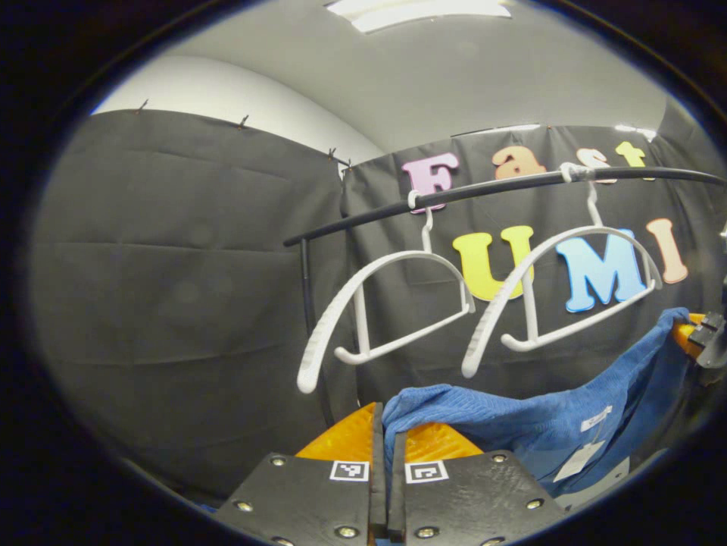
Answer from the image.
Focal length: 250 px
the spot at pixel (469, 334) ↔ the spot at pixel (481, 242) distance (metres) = 0.391
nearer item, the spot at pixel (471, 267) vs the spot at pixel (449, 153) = spot at pixel (471, 267)
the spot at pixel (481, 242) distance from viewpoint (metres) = 0.832
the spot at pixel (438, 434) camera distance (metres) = 0.084
